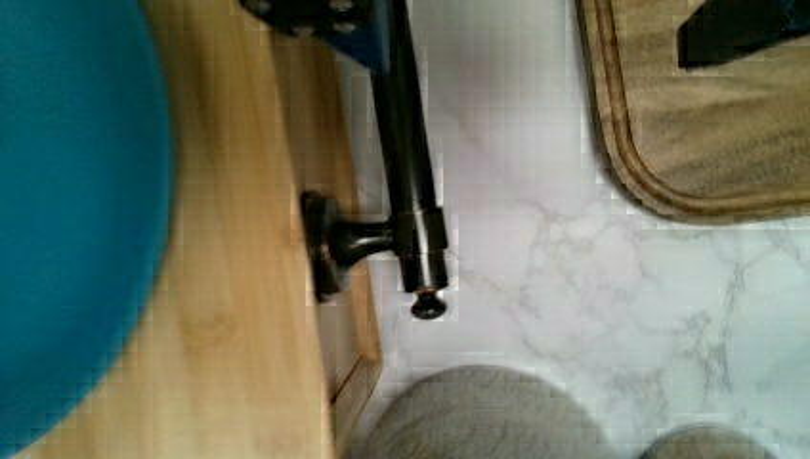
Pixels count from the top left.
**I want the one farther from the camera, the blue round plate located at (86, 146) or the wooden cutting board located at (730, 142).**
wooden cutting board

